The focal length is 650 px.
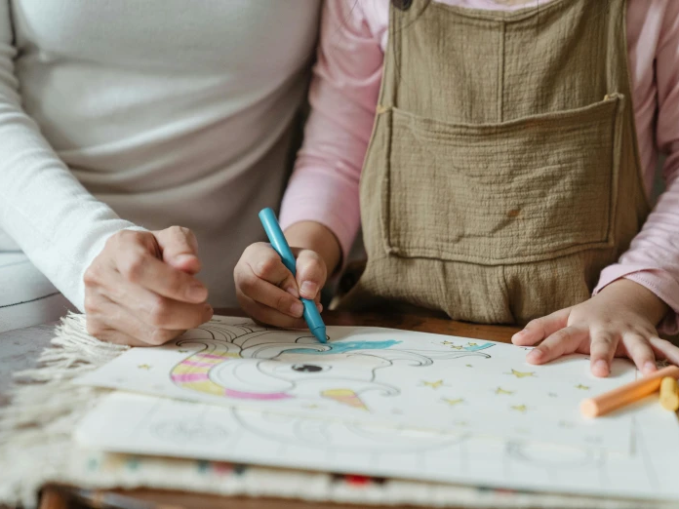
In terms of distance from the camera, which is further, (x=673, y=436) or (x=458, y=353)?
(x=458, y=353)

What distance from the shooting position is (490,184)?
67cm

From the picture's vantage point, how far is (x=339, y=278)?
85cm

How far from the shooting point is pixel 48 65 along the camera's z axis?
2.61ft

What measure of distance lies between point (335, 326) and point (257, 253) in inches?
4.1

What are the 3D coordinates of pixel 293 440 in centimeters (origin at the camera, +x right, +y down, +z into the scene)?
(-3, 11, 37)

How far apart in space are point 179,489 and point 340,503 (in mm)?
84

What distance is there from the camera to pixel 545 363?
1.69 feet

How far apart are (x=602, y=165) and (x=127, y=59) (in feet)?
1.83

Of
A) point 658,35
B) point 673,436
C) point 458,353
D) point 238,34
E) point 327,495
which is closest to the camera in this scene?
point 327,495

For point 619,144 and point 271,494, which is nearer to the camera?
point 271,494

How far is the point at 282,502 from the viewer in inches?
12.9

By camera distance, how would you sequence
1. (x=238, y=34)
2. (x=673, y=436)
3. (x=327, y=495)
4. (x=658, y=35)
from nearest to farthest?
(x=327, y=495), (x=673, y=436), (x=658, y=35), (x=238, y=34)

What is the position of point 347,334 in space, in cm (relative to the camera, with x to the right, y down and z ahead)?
(1, 7, 59)

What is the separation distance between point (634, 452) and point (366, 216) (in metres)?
0.44

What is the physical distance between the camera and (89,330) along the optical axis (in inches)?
21.3

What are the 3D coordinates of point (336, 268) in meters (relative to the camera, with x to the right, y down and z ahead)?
(0.00, 0.02, 0.81)

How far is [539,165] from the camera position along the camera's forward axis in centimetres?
66

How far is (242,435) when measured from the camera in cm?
37

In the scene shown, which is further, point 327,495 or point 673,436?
point 673,436

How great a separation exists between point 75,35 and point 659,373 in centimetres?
69

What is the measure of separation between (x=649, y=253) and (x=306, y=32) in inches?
18.6

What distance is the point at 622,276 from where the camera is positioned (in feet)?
2.08
